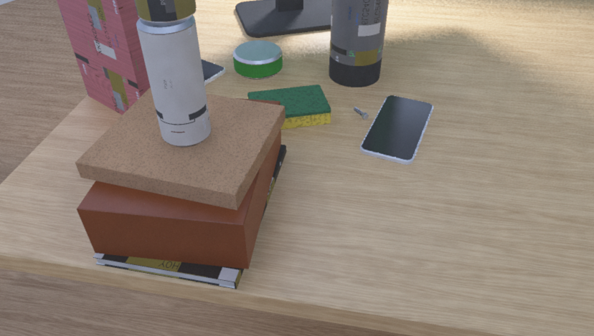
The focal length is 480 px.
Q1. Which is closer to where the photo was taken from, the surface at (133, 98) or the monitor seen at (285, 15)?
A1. the surface at (133, 98)

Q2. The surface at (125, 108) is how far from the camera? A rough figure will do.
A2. 72 cm

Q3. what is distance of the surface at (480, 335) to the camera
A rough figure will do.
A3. 47 cm

